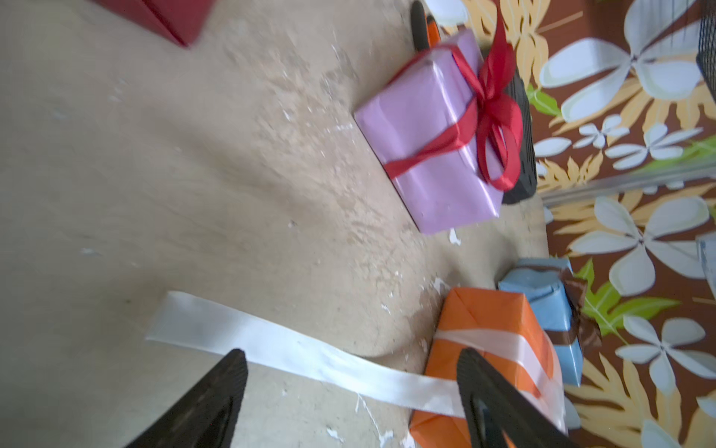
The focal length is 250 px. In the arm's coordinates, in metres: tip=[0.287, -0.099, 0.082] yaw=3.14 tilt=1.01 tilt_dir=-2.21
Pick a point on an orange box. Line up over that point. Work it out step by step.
Orange box: at (488, 321)
Going straight down, the gripper lands at: (271, 342)
Offset right in the picture ≈ 0.178 m
Offset up in the picture ≈ 0.004 m
Picture right, in the arm's axes = (cos(yaw), sin(yaw)) = (cos(3.14), sin(3.14)) = (-1.000, 0.002)
Picture up, in the arm's axes = (-sin(yaw), cos(yaw)) = (-0.002, -1.000)
Move = offset right · picture right + offset up · picture up = 0.178 · (-1.000, 0.002) + 0.004 · (-0.002, -1.000) = (-0.178, -0.004) m
New position = tip + move = (0.287, -0.099) + (-0.178, -0.004) = (0.109, -0.103) m
Distance to move = √((-0.178)² + (-0.004)²) = 0.178 m
Lined up before moving (within 0.02 m)? 0.178 ≥ 0.02, so no
